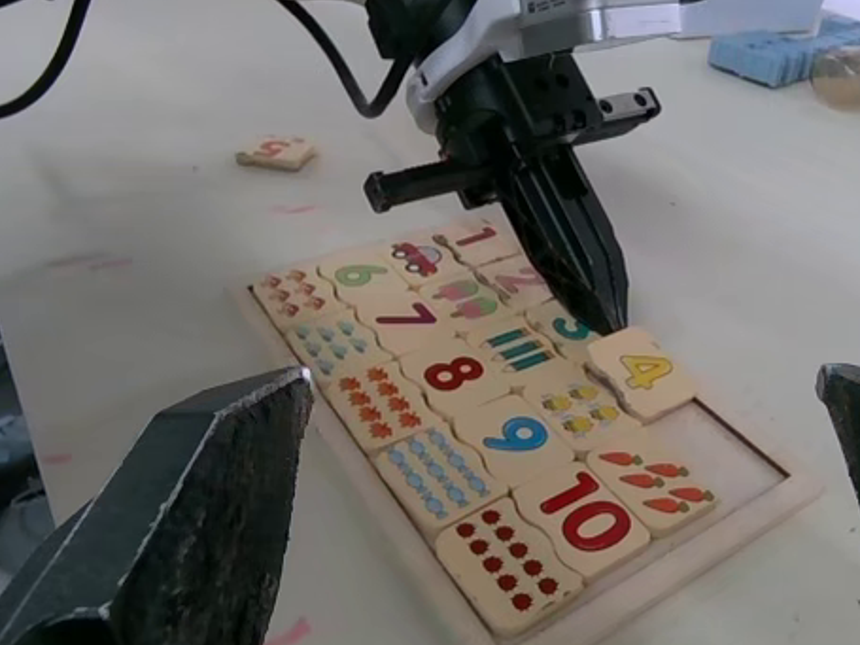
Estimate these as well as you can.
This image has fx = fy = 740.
### With the gripper at the image centre, which of its sides is less likely to bump the board at 622,498, left or right?
Left

### To get the board at 622,498 centred in the shot as soon as possible, should the camera turn left or right?
Right

